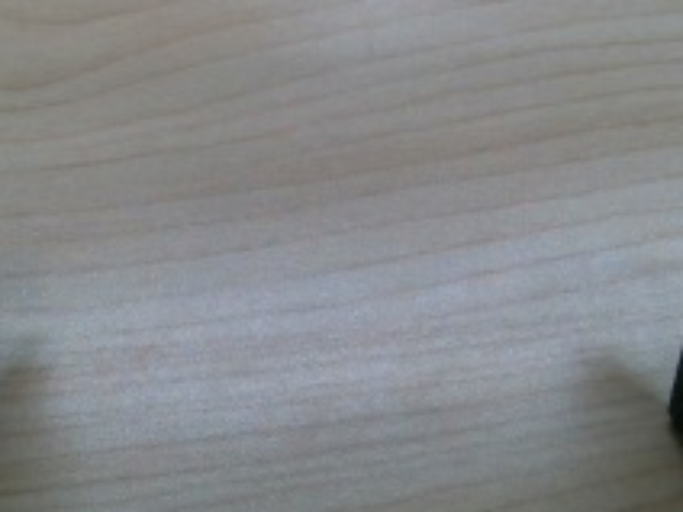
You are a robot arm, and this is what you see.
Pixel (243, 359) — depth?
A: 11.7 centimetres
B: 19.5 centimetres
A
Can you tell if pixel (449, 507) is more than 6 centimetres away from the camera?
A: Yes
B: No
A
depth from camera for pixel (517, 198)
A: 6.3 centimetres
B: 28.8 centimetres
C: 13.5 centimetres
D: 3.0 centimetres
C
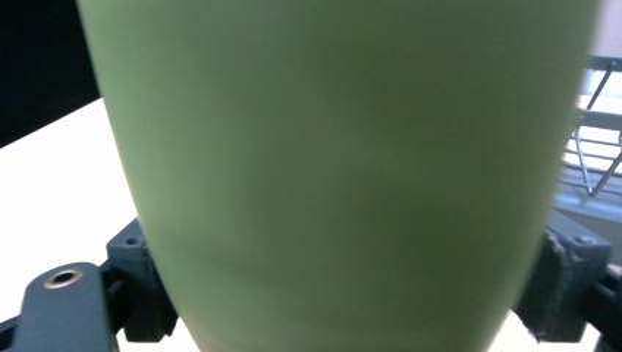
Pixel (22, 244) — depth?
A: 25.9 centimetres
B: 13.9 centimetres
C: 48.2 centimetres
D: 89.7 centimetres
A
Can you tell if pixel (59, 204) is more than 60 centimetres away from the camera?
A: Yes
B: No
B
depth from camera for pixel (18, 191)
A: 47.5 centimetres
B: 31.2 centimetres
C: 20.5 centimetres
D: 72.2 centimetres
B
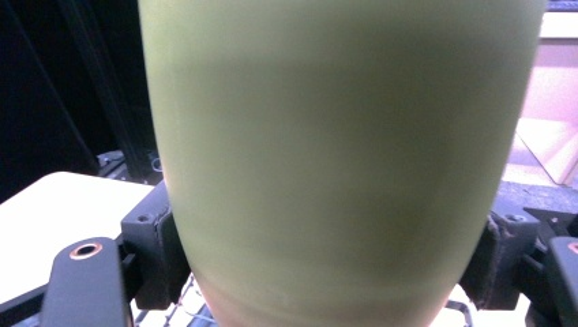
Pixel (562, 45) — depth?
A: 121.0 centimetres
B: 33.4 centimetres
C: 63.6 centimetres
A
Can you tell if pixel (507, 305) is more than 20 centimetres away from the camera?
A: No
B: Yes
A
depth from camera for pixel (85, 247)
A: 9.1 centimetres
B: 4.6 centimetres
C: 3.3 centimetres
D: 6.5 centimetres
D
